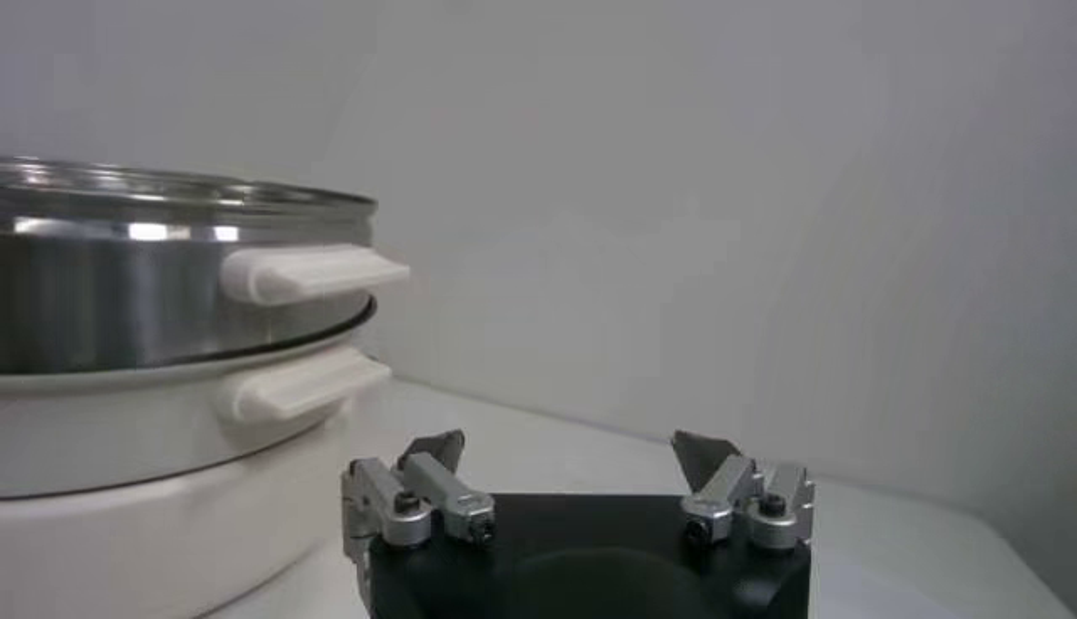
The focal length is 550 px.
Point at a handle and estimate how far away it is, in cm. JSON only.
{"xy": [271, 276], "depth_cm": 24.3}
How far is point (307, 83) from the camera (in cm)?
63.9
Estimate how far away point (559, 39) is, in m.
0.549
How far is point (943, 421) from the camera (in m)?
0.500
